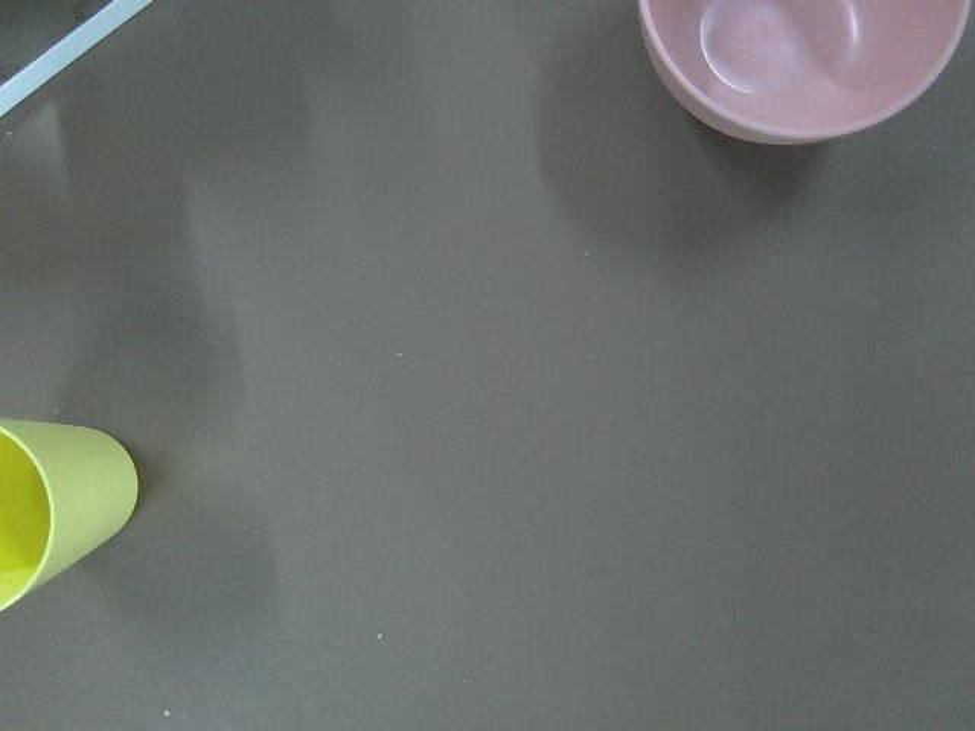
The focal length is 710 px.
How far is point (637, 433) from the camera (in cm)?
33.8
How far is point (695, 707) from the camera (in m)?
0.335
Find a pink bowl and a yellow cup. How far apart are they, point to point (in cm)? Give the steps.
Pink bowl: at (780, 72), depth ≈ 33.9 cm
Yellow cup: at (69, 483), depth ≈ 27.1 cm
Offset across the image ≈ 35.4 cm
Depth offset = 33.9 − 27.1 = 6.8 cm
Distance = √(offset across the image² + depth offset²) = √(35.4² + 6.8²) = 36.0 cm
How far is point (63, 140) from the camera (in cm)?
34.3
